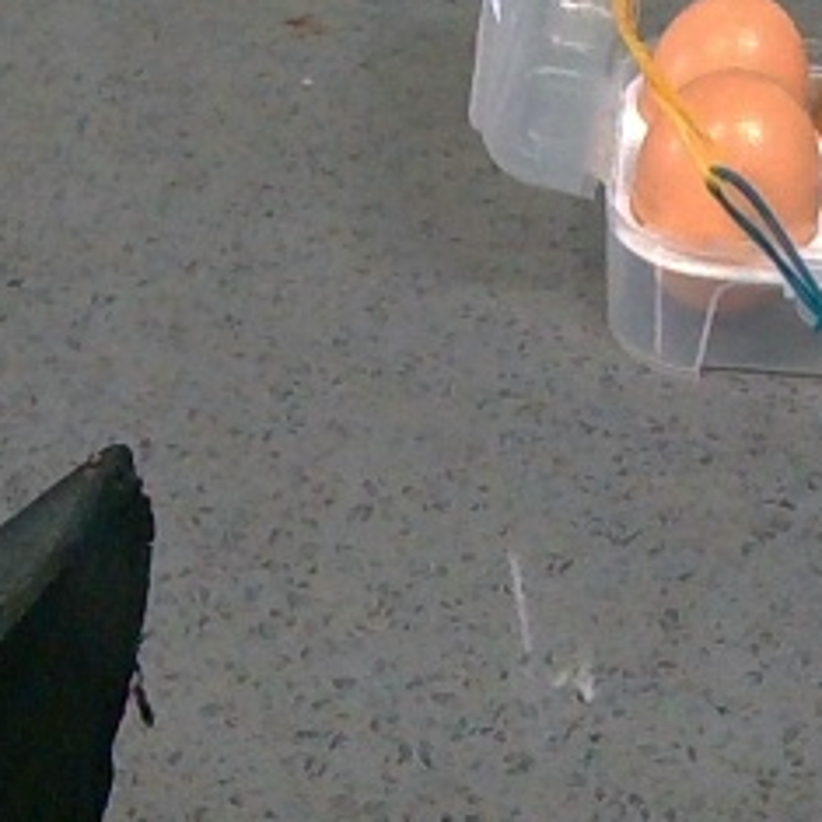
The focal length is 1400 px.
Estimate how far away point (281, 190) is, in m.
0.369
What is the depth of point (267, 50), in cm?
43.9
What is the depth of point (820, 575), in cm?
26.5
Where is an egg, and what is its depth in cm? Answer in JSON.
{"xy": [739, 26], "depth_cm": 33.6}
